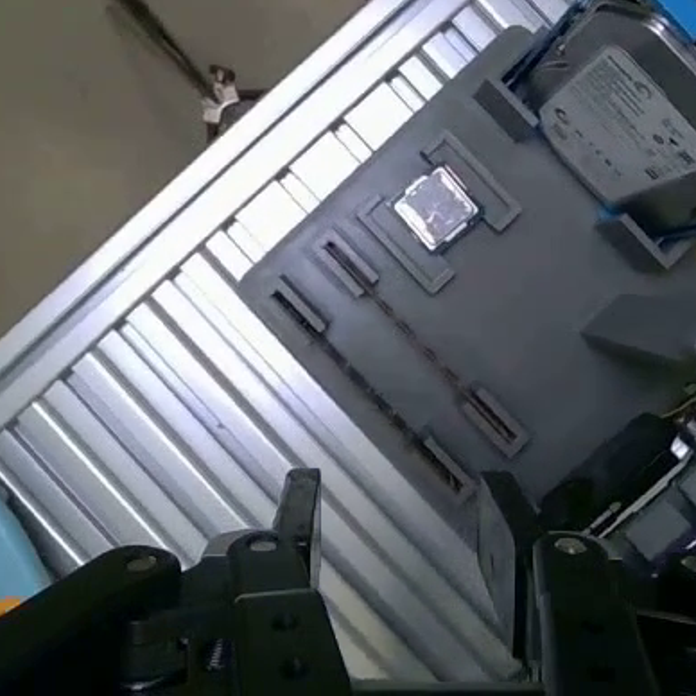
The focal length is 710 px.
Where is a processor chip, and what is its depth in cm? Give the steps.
Position in the image: (435, 207)
Edge pixels: (414, 181), (459, 234)
Apparent size = sqrt((459 - 414)^2 + (234 - 181)^2) = 70 px
Actual size ≈ 3.5 cm
Distance from the camera = focal length * actual size / apparent size = 710 * 3.5 / 70 = 35.5 cm
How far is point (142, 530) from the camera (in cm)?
37.7
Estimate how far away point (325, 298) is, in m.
0.370
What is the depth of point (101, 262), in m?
0.377
